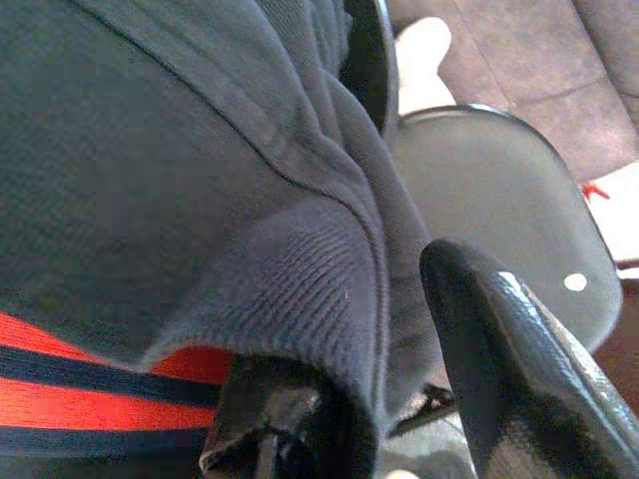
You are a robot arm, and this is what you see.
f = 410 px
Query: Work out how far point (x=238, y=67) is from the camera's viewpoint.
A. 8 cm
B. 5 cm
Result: A.
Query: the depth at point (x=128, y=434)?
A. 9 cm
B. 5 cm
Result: A.
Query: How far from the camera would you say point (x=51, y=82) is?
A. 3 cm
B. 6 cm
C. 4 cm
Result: B.
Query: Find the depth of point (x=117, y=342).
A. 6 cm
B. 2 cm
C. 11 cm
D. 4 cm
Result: A.
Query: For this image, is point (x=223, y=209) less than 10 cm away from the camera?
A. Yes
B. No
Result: A.
